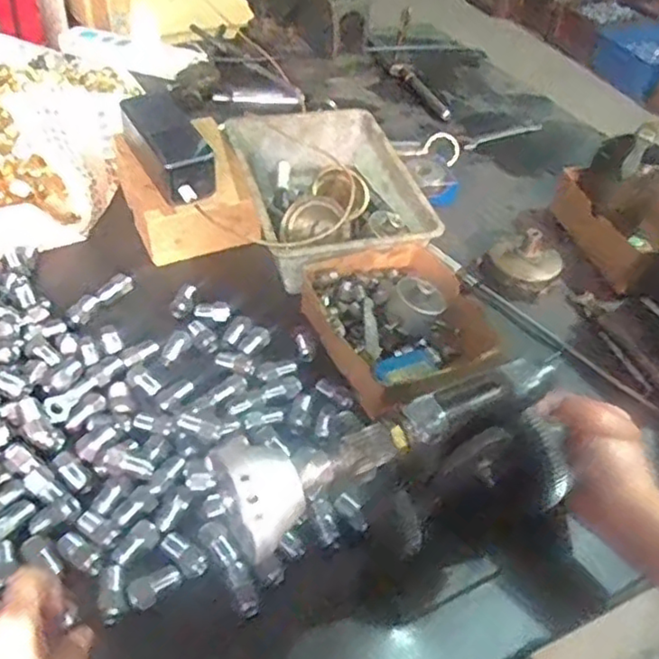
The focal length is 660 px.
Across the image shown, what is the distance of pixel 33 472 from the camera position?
0.469m

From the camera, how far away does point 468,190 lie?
31.48 inches

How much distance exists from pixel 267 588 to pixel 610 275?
50.3cm

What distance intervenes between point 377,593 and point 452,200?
47.6 centimetres

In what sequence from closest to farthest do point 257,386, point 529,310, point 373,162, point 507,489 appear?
point 507,489
point 257,386
point 529,310
point 373,162

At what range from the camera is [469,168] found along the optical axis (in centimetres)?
84.6

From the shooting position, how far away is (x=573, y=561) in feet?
1.589

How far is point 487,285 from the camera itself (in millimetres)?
686

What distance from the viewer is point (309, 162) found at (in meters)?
0.793

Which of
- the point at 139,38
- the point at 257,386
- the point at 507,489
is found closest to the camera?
the point at 507,489

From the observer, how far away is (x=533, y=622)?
45.4cm

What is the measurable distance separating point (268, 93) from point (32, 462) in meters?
0.622

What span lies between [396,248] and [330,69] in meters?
0.520

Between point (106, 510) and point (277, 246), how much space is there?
27.5 cm

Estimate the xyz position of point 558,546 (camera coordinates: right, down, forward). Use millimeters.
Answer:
(170, 161, 487)

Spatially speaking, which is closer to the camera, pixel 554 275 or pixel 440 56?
pixel 554 275

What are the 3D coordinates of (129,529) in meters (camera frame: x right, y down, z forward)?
(-0.139, 0.139, 0.456)

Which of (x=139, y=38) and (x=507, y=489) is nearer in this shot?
(x=507, y=489)

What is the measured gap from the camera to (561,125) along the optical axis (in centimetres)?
98.0

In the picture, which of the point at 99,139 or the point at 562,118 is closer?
the point at 99,139

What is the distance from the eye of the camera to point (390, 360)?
590 millimetres

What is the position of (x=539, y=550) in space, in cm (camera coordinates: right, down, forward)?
(15.7, 16.5, 49.0)

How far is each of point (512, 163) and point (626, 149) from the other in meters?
0.298
